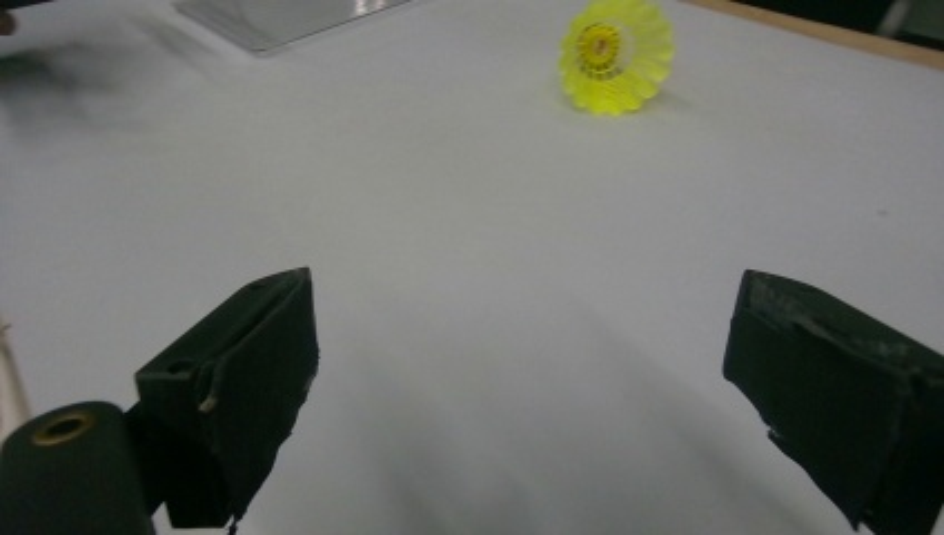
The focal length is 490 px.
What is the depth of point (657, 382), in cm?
16.8
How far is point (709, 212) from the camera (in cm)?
22.7
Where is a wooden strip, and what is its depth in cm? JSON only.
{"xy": [869, 43], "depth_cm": 35.1}
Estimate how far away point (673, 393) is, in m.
0.165
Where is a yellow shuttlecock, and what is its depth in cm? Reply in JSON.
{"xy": [617, 45], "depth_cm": 28.0}
